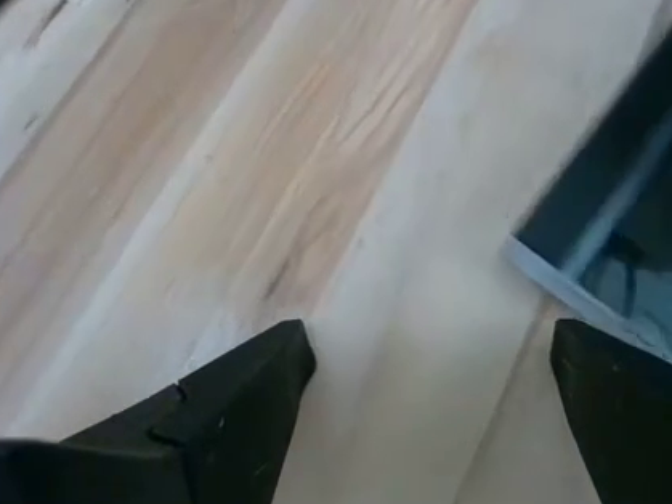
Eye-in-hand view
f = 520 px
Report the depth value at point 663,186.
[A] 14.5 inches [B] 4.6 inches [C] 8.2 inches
B
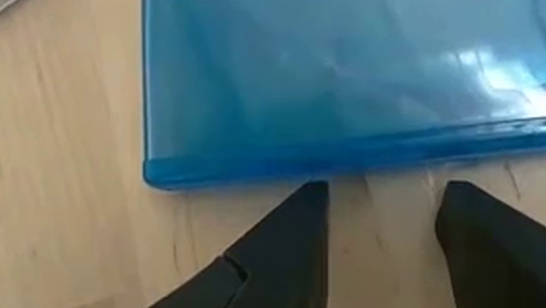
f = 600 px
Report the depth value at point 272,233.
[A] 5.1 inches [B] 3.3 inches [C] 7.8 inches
B
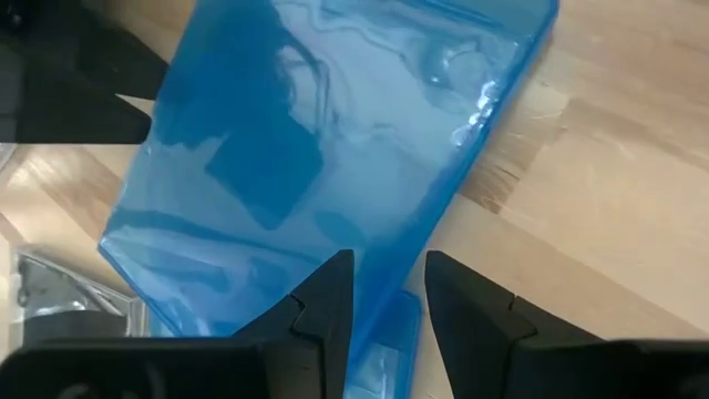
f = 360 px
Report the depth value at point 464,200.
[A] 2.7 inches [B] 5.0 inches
B
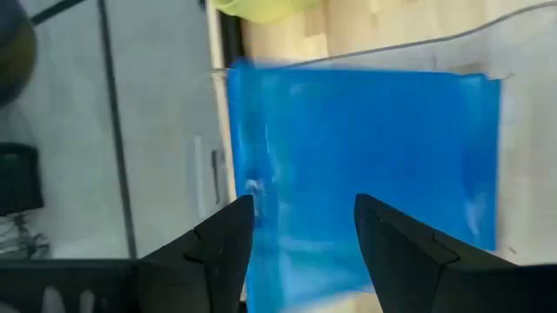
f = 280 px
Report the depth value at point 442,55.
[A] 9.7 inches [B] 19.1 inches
A
